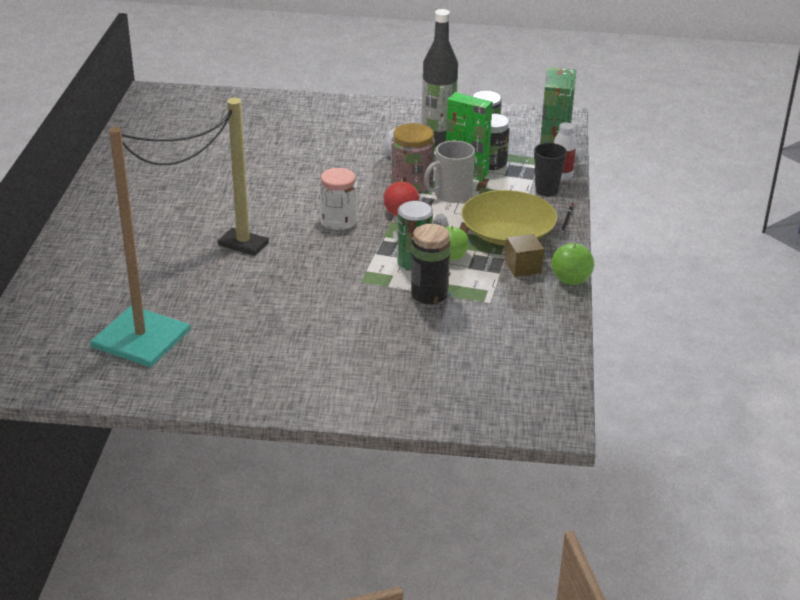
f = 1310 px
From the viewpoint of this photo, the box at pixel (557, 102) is 2.77 metres away.
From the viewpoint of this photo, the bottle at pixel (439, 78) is 2.80 metres away.
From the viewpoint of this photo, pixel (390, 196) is 2.62 metres away.
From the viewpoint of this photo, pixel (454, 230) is 2.51 metres away.
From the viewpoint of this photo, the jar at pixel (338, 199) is 2.57 metres away.
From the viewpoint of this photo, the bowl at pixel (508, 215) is 2.66 metres away.
